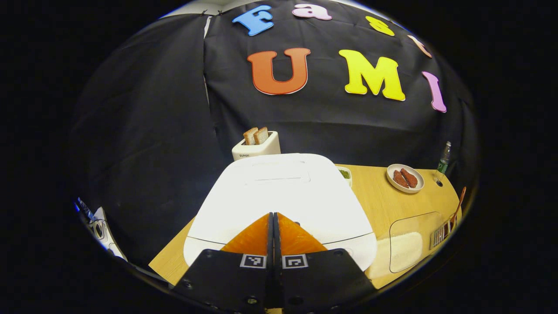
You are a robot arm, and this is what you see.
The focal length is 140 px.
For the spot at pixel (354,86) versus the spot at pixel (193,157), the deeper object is the spot at pixel (193,157).
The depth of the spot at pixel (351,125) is 55.5 cm.
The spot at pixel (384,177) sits 42.2 cm from the camera.
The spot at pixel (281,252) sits 7.8 cm from the camera.
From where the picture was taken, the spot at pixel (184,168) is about 58.9 cm away.
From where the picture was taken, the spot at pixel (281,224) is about 12.1 cm away.
